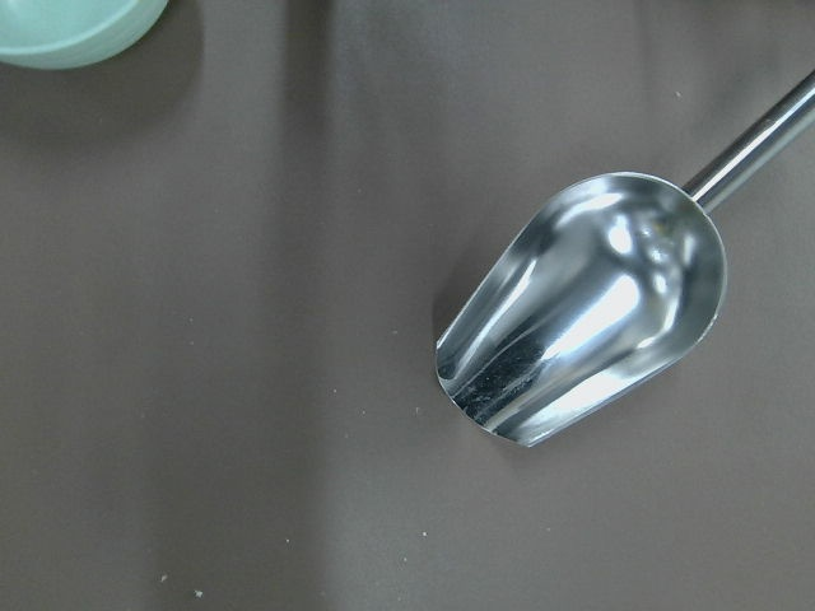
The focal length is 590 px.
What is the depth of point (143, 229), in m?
0.307
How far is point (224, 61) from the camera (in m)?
0.314
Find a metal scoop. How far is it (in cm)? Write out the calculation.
Position in the image: (580, 312)
Edge pixels: (597, 177), (696, 343)
Size in pixels = sqrt((696 - 597)**2 + (343 - 177)**2) = 193 px
Physical size ~ 9.2 cm
Distance = focal length * physical size / size in pixels = 590 * 9.2 / 193 = 28.1 cm
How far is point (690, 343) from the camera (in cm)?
28.1
